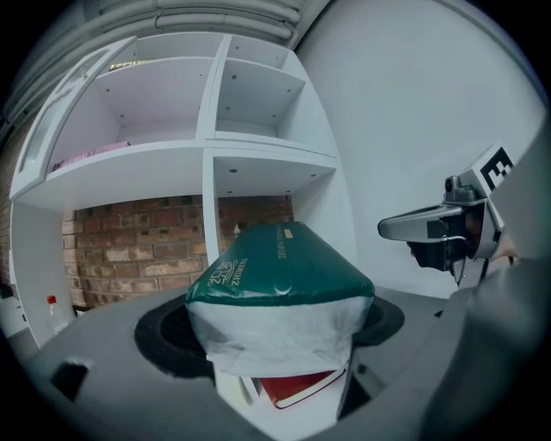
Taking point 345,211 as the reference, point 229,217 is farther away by 0.199 metres.
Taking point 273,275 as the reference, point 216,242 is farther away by 0.084 metres.
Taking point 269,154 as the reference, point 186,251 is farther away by 0.187 metres.
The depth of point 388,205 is 0.199 metres.
